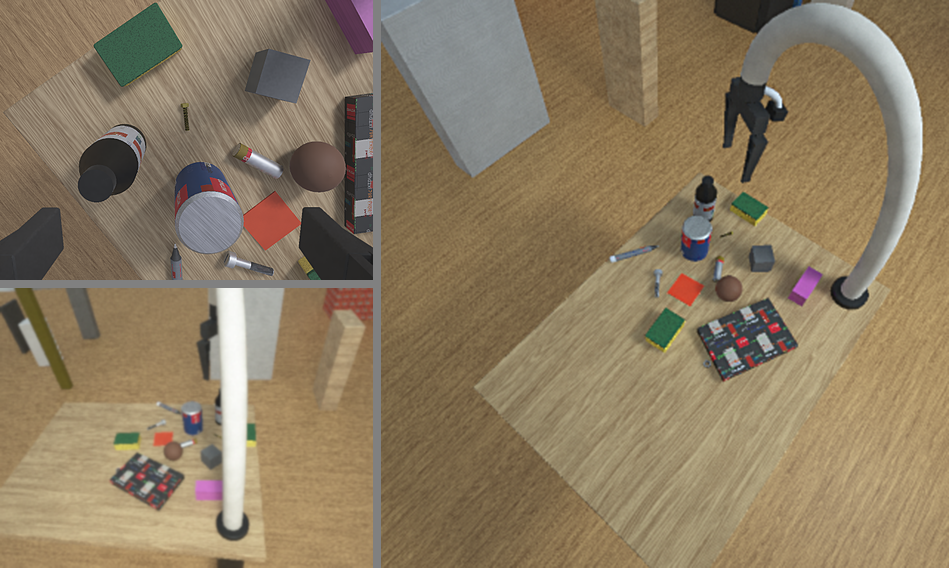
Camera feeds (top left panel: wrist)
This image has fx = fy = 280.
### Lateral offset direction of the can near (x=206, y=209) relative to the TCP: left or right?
My answer: right.

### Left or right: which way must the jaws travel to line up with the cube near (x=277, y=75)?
For the cube near (x=277, y=75), it's right.

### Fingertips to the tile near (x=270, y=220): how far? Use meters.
Estimated at 0.332 m.

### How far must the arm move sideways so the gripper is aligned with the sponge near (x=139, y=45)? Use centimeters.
Maybe 5.0 cm to the left.

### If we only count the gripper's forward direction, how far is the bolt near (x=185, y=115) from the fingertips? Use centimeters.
Around 25.8 cm to go.

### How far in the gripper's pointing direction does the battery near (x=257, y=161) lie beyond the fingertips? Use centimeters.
The battery near (x=257, y=161) is 24.8 cm ahead.

